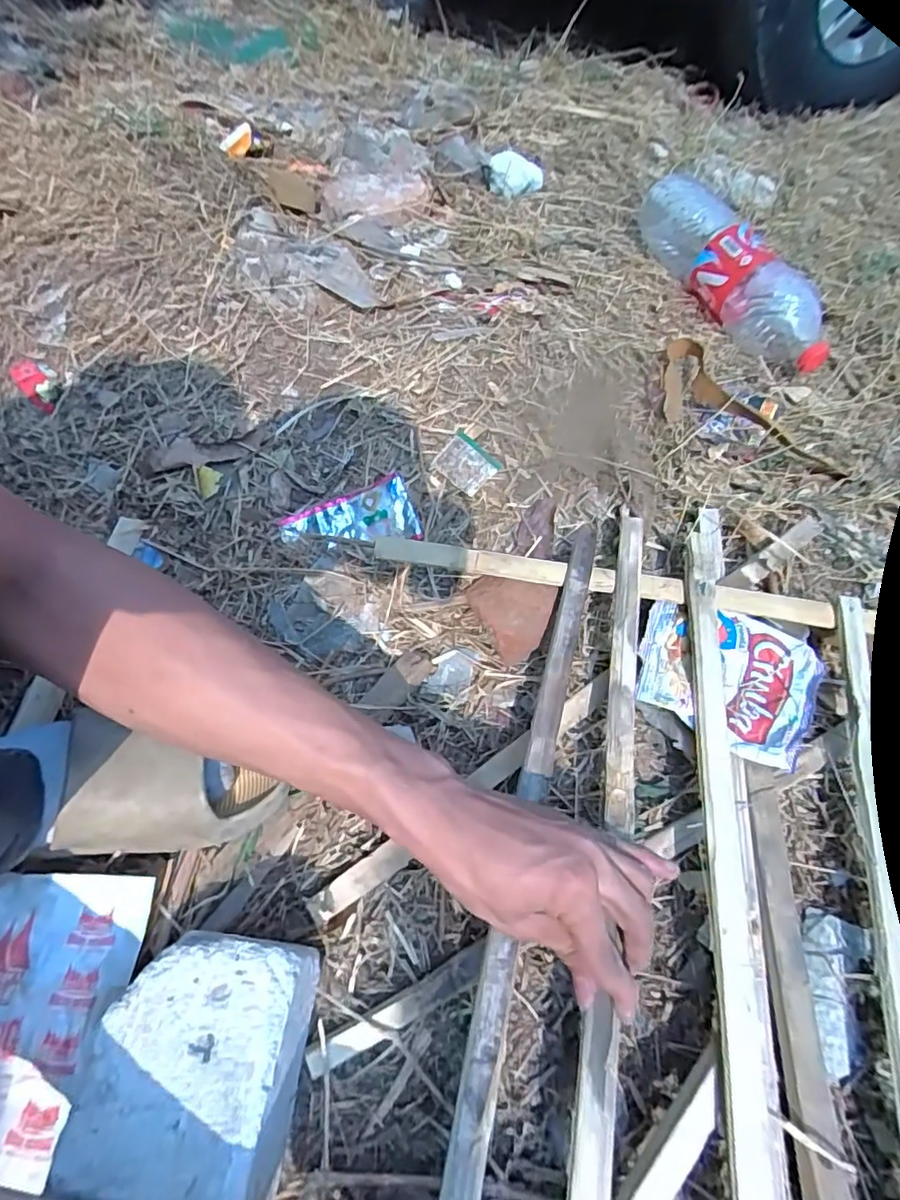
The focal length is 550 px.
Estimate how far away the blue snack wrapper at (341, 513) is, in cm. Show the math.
Edges: (282, 539), (407, 490)
Physical size ≈ 13.1 cm
Apparent size = √((407 - 282)² + (539 - 490)²) = 134 px
Distance = focal length × physical size / apparent size = 550 × 13.1 / 134 = 53.8 cm
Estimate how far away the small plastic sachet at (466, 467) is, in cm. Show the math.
Edges: (445, 445), (490, 480)
Physical size ≈ 5.9 cm
Apparent size = √((490 - 445)² + (480 - 445)²) = 57 px
Distance = focal length × physical size / apparent size = 550 × 5.9 / 57 = 56.9 cm
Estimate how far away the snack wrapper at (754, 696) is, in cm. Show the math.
Edges: (640, 645), (814, 714)
Physical size ≈ 14.8 cm
Apparent size = √((814 - 640)² + (714 - 645)²) = 187 px
Distance = focal length × physical size / apparent size = 550 × 14.8 / 187 = 43.5 cm
